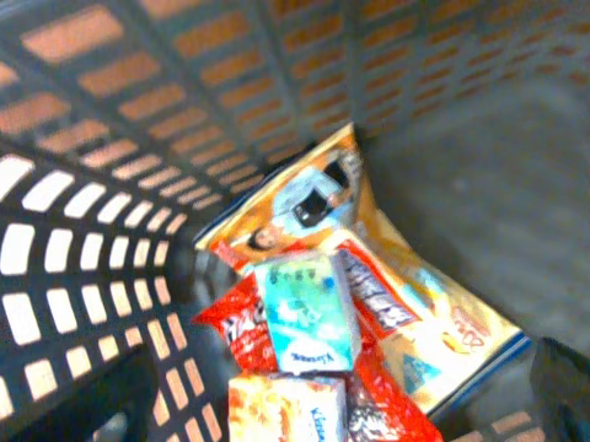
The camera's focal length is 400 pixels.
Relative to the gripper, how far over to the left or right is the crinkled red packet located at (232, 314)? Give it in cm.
8.4 cm to the left, more or less.

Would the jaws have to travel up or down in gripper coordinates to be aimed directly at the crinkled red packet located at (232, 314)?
The gripper should go down.

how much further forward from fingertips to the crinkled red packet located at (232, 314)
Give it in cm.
Around 16.2 cm to go.

